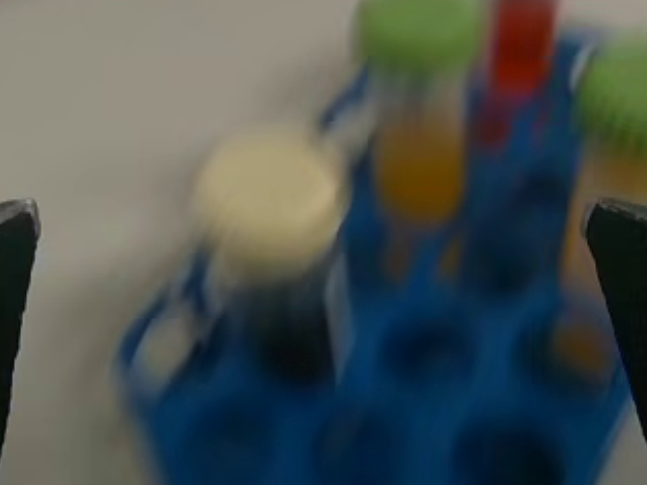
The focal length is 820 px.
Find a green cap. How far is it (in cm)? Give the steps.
Location: (415, 19)
Edge pixels: (356, 24), (483, 24)
Apparent size = 483 − 356 = 127 px
True size ≈ 3.4 cm
Distance from the camera = focal length × true size / apparent size = 820 × 3.4 / 127 = 22.0 cm
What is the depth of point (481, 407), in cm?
21.2
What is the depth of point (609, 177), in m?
0.194
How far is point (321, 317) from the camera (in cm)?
20.3
